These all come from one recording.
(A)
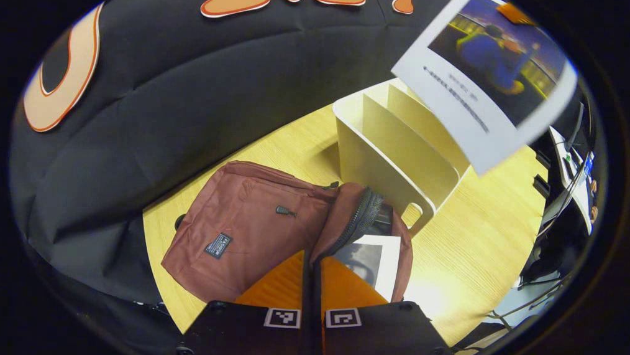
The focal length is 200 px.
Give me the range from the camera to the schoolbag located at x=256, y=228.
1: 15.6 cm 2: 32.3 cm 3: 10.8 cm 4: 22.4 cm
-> 2
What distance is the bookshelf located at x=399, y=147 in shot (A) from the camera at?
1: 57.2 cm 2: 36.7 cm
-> 2
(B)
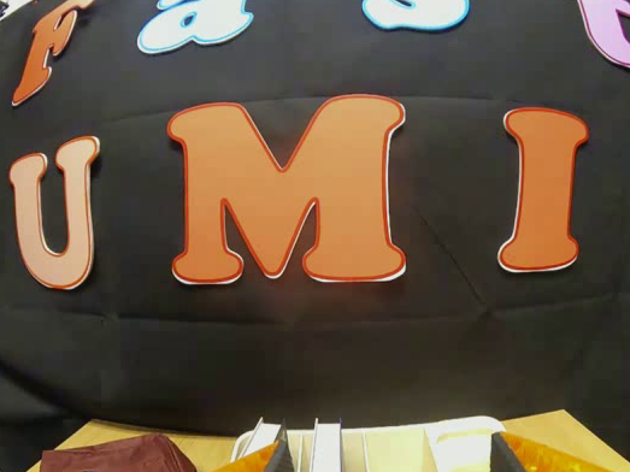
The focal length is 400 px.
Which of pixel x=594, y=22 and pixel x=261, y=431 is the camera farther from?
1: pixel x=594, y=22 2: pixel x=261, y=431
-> 1
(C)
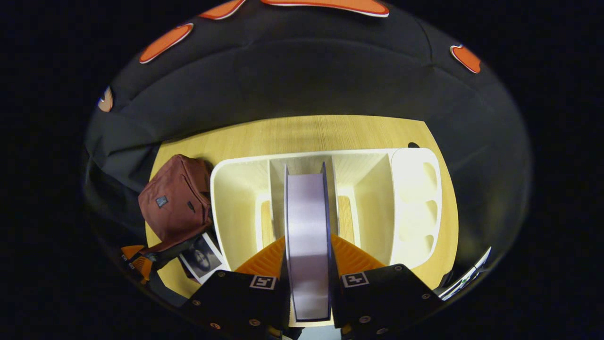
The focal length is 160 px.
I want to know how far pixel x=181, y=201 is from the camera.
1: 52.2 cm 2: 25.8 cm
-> 2
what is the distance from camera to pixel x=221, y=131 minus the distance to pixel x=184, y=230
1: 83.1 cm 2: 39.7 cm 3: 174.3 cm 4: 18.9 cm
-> 4
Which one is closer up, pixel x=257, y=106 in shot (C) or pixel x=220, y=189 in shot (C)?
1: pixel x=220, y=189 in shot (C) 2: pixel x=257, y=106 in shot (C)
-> 1
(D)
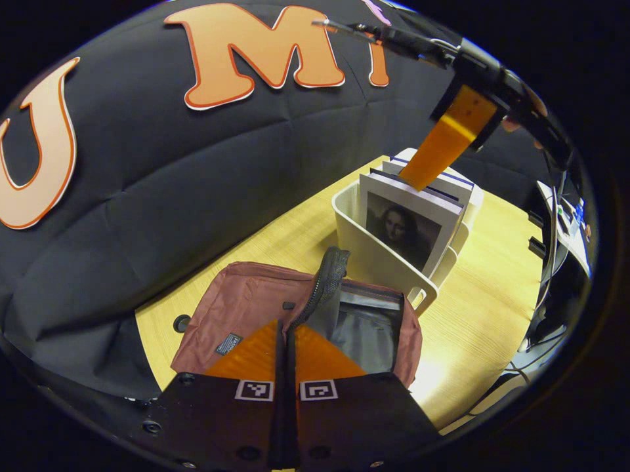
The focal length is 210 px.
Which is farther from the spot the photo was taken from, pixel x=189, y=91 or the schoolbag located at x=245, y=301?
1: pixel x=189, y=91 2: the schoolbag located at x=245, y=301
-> 2
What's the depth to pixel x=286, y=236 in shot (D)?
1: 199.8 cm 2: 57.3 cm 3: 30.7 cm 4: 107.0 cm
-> 2
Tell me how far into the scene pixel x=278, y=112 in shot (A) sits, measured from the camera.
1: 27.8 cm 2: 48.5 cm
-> 2
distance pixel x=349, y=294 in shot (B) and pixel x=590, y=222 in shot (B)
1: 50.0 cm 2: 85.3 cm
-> 1
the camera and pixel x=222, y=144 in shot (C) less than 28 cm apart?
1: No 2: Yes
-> 1
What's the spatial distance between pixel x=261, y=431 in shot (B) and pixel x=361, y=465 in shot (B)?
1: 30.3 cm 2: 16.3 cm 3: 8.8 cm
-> 2
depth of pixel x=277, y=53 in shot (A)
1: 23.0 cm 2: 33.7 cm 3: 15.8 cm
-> 2
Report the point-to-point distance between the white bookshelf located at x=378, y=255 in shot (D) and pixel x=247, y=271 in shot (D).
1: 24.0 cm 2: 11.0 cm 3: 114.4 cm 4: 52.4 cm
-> 1
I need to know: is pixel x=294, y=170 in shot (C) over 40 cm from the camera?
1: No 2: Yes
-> 1
